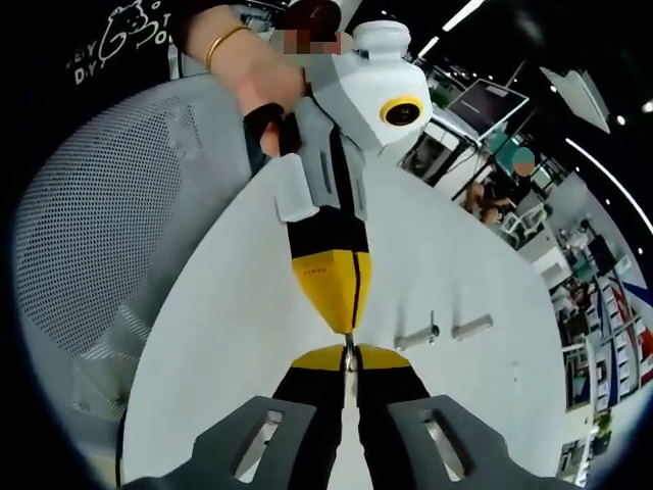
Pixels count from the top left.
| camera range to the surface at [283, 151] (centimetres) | 10.1 |
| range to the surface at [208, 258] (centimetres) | 20.5 |
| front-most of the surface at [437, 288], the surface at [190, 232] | surface at [190, 232] |
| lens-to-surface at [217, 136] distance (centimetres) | 22.5 |
